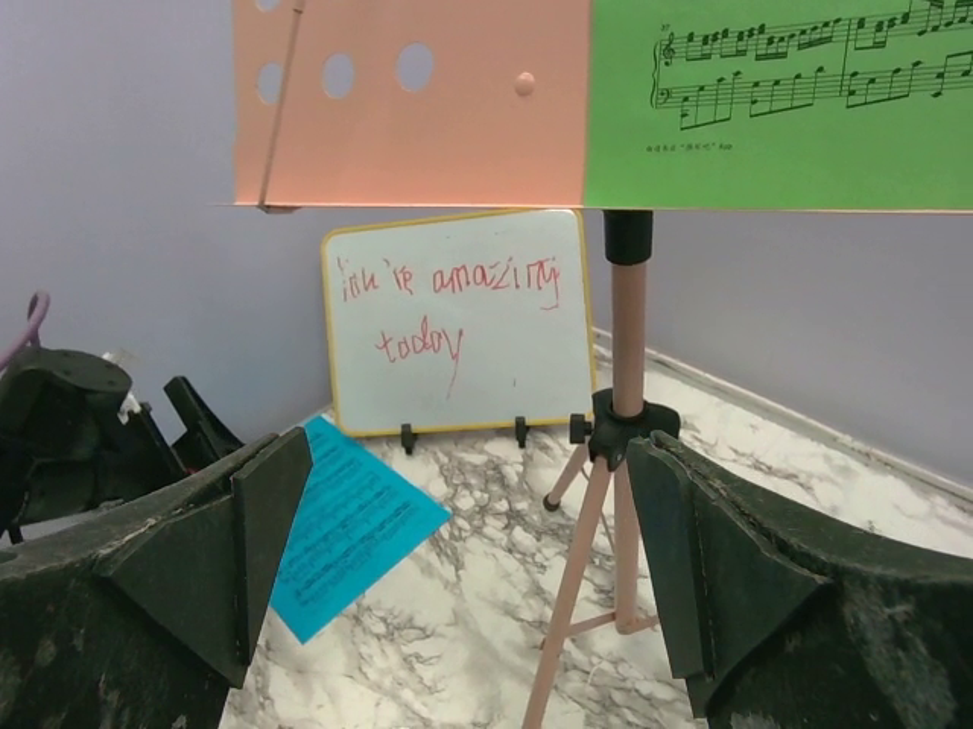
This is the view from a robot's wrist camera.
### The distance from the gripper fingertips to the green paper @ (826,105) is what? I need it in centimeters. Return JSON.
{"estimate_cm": 16.4}

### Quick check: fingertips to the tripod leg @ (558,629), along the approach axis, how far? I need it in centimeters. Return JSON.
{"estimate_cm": 4.5}

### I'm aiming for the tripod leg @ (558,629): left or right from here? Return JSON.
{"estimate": "right"}

